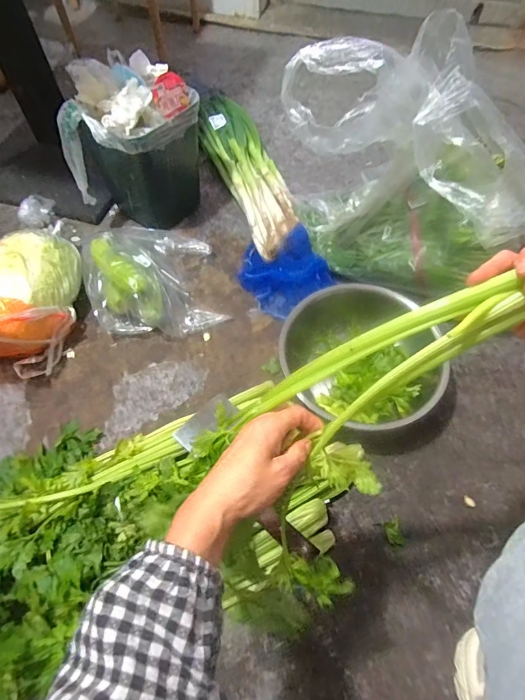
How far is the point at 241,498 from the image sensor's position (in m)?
0.310

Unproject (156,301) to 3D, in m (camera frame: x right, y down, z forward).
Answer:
(-0.226, -0.104, 0.868)

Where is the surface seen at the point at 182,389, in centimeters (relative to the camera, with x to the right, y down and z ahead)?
(-16.6, 8.3, 84.3)

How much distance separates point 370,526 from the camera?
706mm

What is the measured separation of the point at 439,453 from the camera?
0.779 m

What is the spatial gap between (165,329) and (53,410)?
27.4 centimetres

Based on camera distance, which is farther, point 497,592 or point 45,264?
point 45,264

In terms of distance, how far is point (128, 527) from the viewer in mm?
633

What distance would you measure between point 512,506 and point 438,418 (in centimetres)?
19.1

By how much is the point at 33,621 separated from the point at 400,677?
0.548 meters

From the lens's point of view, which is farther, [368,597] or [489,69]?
[489,69]

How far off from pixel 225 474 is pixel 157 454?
1.406 ft

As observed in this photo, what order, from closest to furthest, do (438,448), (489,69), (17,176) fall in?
(438,448)
(17,176)
(489,69)

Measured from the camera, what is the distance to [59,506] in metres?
0.649

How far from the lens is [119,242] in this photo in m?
0.941

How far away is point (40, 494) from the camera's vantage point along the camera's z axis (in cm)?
63.9

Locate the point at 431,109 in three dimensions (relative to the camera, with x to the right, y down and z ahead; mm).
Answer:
(264, -378, 640)

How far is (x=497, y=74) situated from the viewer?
1.475m

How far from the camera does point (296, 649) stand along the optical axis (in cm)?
61.9

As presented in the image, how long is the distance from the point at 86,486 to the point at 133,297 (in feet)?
1.235

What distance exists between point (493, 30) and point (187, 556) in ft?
7.653

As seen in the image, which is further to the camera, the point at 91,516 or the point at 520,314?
the point at 91,516

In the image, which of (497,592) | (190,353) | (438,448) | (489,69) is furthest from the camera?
(489,69)
